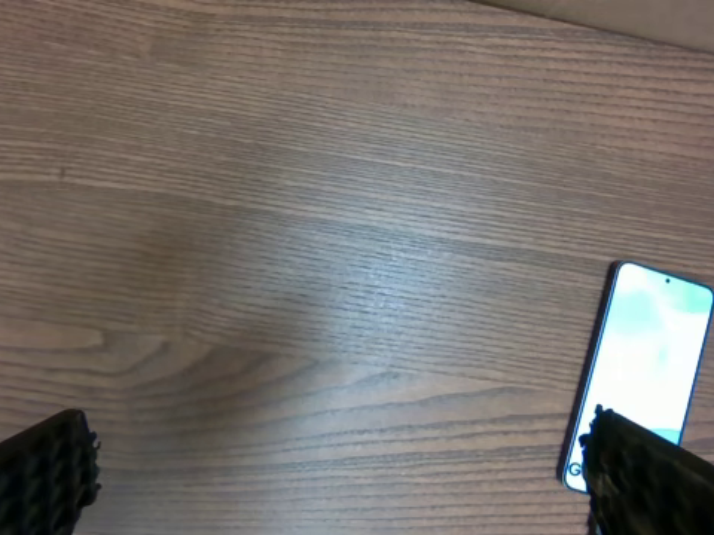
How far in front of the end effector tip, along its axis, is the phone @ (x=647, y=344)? 199 mm from the fingertips.
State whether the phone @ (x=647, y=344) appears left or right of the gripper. That's right.
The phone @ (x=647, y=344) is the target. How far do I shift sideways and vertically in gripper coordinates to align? Move 218 mm to the right and 117 mm down.
